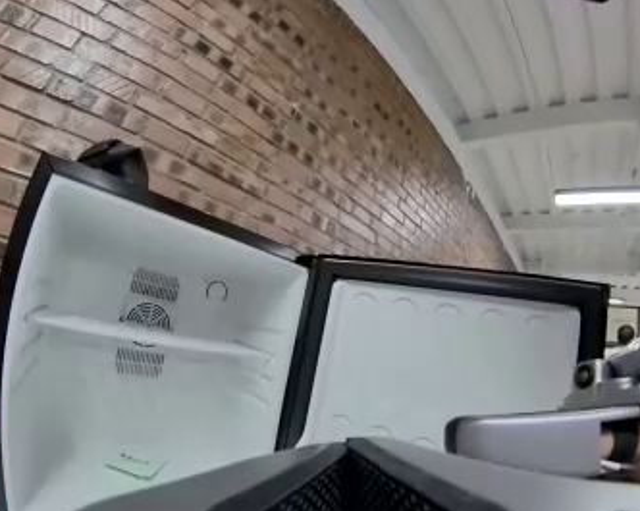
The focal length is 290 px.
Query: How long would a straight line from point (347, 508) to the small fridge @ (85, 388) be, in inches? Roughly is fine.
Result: About 21 in
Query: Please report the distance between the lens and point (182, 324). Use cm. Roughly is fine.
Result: About 52 cm
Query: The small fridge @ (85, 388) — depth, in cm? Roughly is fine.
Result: About 39 cm
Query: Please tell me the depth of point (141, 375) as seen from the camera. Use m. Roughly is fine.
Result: About 0.45 m
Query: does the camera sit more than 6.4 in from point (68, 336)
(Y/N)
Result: Y
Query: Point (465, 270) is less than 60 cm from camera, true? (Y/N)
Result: Y
